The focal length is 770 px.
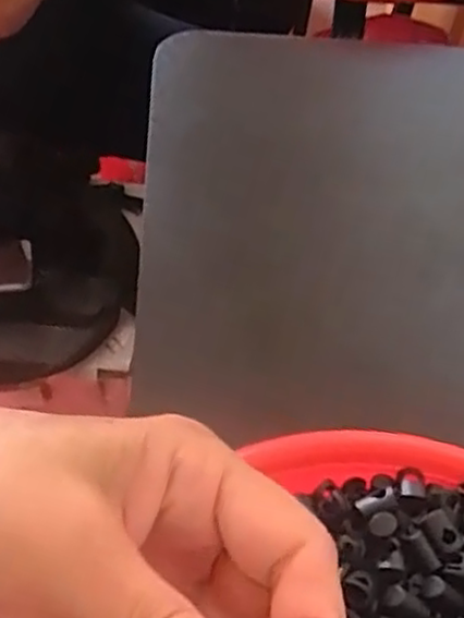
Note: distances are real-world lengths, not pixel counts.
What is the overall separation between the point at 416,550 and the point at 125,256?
1.756ft

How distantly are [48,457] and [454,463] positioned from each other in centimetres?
17.1

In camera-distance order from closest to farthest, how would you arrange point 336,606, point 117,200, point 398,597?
point 336,606
point 398,597
point 117,200

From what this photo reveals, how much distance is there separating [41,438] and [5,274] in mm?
496

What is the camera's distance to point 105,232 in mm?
770

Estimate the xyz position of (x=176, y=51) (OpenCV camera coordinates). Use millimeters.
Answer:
(-34, -160, 482)

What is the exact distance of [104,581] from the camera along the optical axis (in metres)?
0.171

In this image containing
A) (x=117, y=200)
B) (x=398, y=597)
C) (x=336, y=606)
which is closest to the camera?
(x=336, y=606)

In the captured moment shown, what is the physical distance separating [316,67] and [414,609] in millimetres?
332

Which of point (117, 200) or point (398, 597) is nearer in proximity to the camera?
point (398, 597)

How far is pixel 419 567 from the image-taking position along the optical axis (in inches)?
10.72

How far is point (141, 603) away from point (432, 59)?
422mm

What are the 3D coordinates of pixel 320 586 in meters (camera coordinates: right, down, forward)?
(0.020, 0.063, 0.177)

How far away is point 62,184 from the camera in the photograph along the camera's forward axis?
0.770 meters

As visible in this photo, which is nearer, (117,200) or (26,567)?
(26,567)

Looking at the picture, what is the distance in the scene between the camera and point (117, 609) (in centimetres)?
17.0

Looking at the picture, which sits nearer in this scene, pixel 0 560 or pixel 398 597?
pixel 0 560

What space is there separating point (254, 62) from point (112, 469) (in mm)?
349

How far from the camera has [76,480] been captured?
0.600ft

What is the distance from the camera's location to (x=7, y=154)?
2.490 feet

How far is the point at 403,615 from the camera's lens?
0.858 feet

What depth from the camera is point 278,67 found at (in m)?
0.479

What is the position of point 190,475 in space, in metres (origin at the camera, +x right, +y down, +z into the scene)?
(-0.010, 0.041, 0.193)
